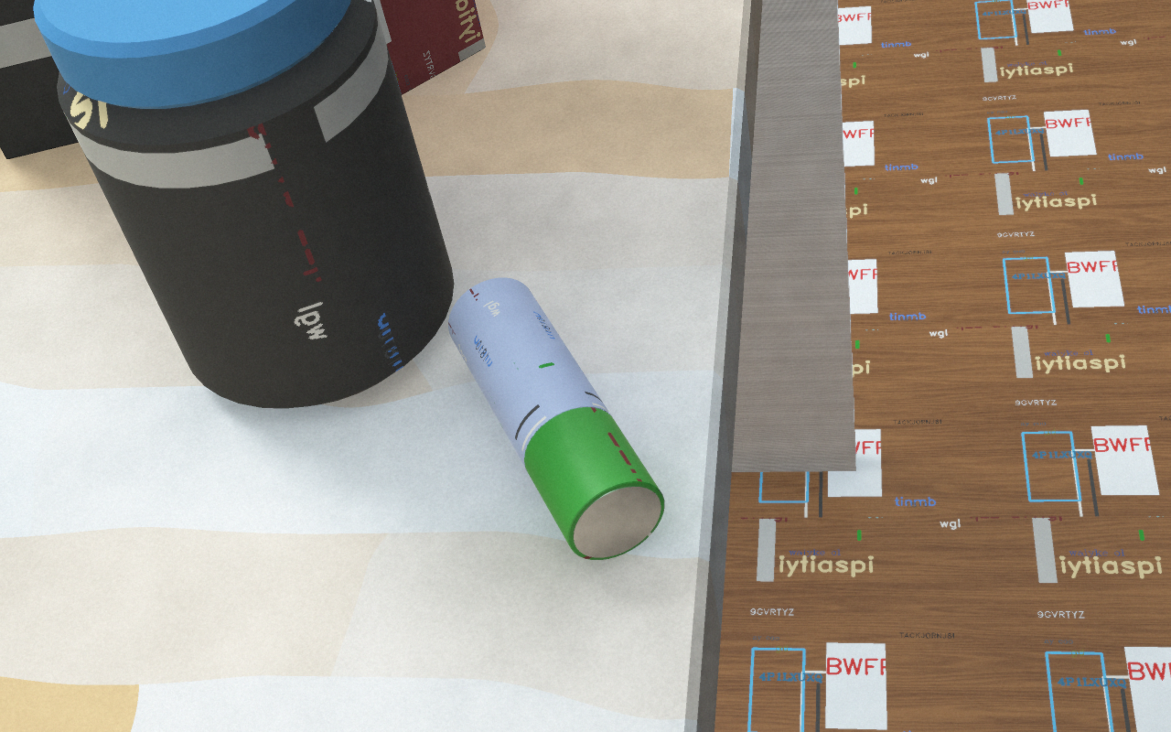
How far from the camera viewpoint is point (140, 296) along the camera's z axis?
384 mm

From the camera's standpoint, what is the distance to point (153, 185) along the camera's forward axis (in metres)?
0.295

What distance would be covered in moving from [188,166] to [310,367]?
5.8 centimetres

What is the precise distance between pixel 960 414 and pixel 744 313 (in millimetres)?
303

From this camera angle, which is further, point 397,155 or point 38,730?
point 397,155

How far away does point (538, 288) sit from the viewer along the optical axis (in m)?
0.363

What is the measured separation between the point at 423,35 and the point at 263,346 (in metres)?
0.134

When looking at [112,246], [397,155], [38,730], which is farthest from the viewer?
[112,246]

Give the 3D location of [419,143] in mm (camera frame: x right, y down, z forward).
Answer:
(-46, -61, 412)

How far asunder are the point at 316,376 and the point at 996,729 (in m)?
1.058

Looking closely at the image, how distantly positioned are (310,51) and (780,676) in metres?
1.116

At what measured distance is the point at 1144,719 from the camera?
124.7cm

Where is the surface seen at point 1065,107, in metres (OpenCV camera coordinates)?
(0.581, -0.313, 1.818)

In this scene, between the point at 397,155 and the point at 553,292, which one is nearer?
the point at 397,155

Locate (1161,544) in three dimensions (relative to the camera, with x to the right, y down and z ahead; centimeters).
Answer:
(52.3, 16.2, 136.3)

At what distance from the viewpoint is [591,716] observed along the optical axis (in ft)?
0.912

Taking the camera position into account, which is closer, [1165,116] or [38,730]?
[38,730]

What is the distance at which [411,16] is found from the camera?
1.367ft

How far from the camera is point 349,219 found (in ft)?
1.019

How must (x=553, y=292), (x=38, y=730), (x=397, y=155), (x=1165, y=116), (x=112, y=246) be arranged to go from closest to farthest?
(x=38, y=730) < (x=397, y=155) < (x=553, y=292) < (x=112, y=246) < (x=1165, y=116)

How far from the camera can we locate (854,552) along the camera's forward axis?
4.626ft

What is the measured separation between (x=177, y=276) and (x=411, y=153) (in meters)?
0.056

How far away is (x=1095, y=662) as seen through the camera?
1.291 metres
